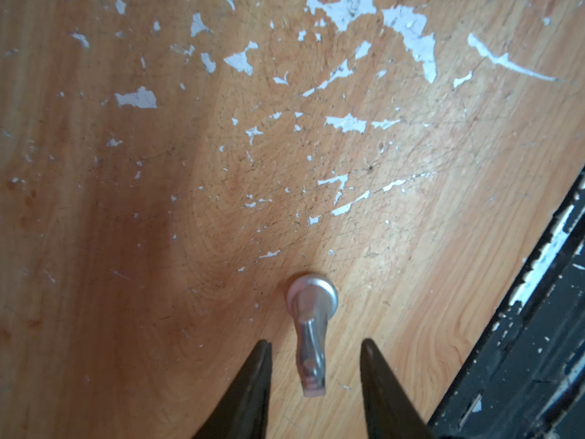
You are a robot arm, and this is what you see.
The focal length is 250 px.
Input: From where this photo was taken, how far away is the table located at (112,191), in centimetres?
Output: about 14.0 centimetres
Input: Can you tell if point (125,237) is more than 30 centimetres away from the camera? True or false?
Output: false
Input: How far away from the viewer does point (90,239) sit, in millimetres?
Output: about 147 millimetres
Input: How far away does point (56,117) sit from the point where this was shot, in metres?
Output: about 0.133 metres
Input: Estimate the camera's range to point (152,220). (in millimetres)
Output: about 142 millimetres
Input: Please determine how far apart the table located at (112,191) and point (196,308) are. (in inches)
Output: about 3.0 inches
